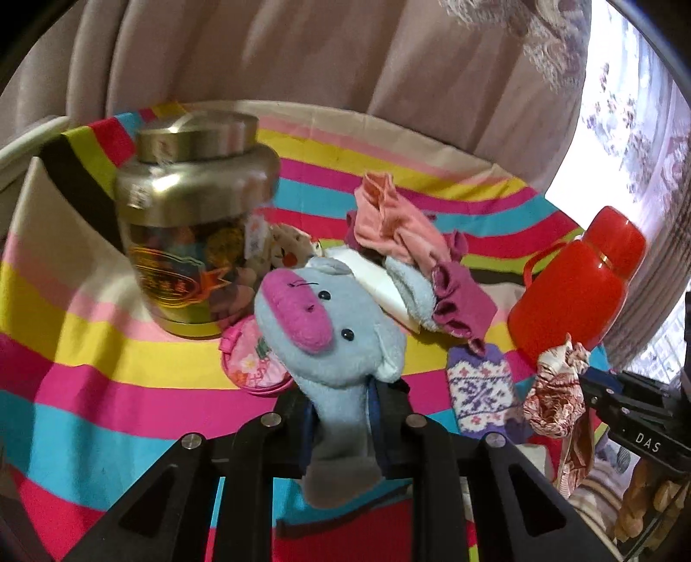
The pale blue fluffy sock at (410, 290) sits 236 mm from the camera.
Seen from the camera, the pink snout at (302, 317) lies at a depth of 88 mm.
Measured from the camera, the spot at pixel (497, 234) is 527 mm away.
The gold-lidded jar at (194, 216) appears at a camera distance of 136 mm.
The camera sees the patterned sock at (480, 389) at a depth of 210 mm.
